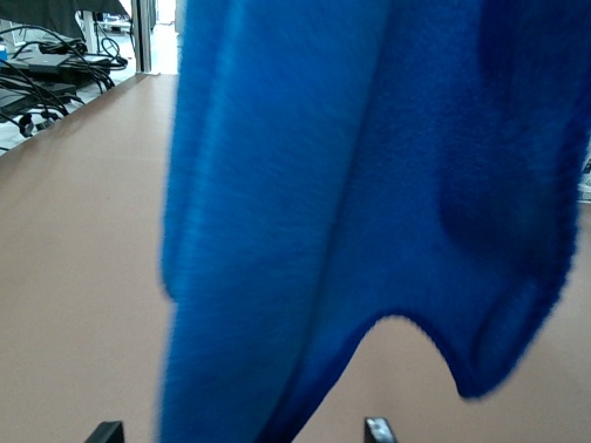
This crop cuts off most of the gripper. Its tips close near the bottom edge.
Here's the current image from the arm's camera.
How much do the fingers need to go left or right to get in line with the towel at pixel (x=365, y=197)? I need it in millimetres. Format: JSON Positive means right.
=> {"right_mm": 35}
